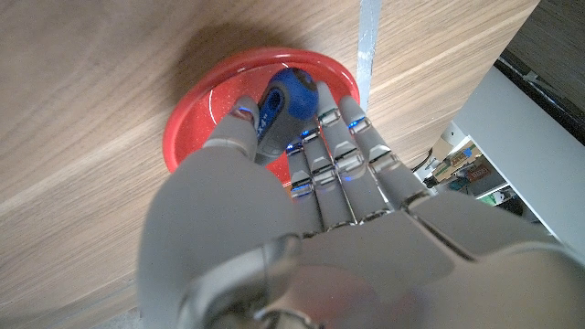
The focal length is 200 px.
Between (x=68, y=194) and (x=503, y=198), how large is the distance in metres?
2.164

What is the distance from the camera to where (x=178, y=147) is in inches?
5.66

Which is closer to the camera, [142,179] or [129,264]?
[142,179]

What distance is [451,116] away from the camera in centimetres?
41.4

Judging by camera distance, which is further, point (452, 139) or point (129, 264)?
point (452, 139)

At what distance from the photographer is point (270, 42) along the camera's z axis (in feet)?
0.516

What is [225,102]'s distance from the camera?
185mm

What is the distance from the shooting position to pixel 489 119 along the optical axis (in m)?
1.283

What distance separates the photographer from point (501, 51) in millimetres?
286

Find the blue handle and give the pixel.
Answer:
(279, 105)

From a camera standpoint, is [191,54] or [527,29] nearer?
[191,54]

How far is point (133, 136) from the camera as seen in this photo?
0.180 metres

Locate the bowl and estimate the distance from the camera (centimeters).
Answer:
[196,129], 18.0 centimeters

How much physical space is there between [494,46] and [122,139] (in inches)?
17.74

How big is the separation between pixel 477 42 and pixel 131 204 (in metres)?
0.473

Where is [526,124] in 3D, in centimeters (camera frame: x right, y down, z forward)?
(138.8, -27.3, 120.5)

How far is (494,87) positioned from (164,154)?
6.208 ft

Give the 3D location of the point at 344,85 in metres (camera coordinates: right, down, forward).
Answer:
(0.037, -0.060, 0.147)

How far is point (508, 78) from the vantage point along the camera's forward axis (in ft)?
4.460
